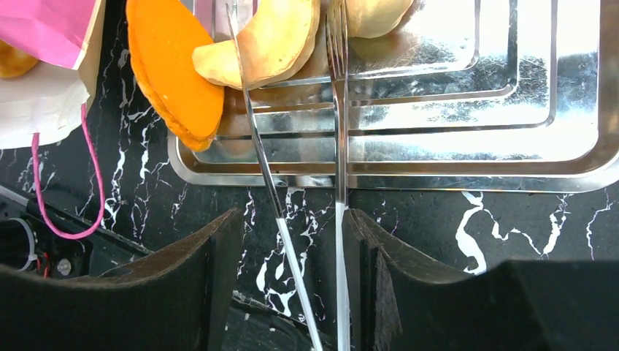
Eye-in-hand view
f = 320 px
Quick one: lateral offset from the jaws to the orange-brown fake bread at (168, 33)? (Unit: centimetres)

Left by 10 centimetres.

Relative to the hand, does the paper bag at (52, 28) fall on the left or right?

Left.

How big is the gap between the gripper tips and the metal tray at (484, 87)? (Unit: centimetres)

~16 centimetres.

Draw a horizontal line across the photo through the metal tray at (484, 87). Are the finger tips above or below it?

Below.

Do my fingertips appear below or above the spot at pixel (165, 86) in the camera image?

Below.

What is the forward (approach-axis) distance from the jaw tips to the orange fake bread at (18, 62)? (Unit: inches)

~9 inches.

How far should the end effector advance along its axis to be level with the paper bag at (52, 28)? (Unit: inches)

~6 inches.

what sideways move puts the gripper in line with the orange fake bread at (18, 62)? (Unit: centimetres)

Left by 29 centimetres.

